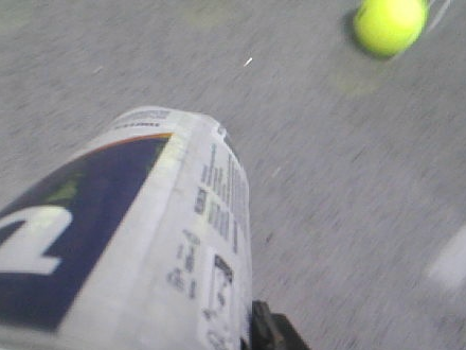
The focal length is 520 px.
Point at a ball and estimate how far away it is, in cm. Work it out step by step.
Position in the image: (387, 25)
Endpoints: (354, 28), (423, 28)
Apparent size = 423 - 354 = 69 px
Physical size ≈ 6.4 cm
Depth = focal length · physical size / apparent size = 520 · 6.4 / 69 = 48.2 cm
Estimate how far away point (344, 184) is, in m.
0.43
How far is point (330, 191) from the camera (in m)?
0.42
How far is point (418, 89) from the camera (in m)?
0.52
